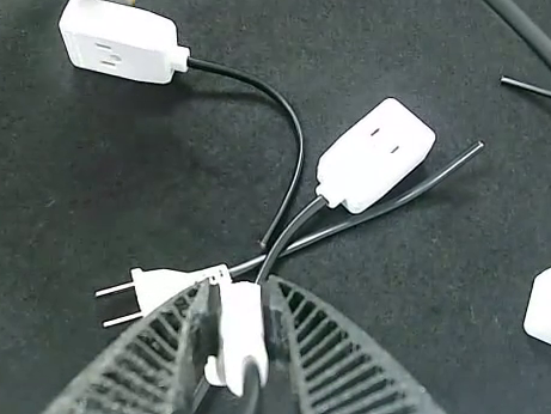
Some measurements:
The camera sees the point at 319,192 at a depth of 238 mm.
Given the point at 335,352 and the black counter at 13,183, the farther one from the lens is the black counter at 13,183.
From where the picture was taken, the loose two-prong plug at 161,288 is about 211 mm away.
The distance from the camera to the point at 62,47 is 271 mm.
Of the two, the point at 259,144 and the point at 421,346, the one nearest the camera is the point at 421,346.
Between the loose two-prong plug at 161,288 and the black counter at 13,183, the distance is 85 mm.
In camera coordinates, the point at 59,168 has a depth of 243 mm.
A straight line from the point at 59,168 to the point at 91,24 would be 65 mm long.
